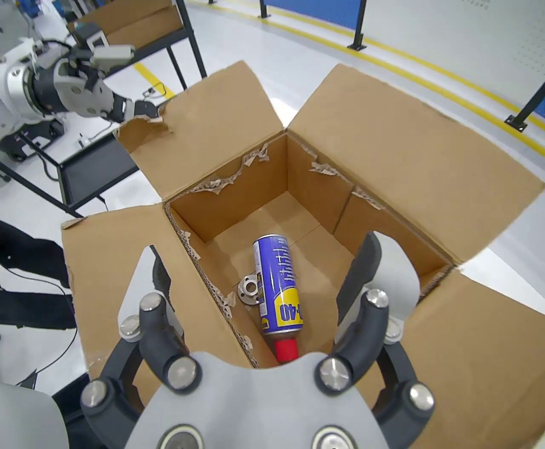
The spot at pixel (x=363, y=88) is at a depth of 29 cm.
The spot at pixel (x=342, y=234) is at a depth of 39 cm.
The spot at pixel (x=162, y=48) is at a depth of 61 cm.
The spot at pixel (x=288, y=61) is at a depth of 176 cm.
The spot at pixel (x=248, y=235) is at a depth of 44 cm.
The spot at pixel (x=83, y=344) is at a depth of 17 cm.
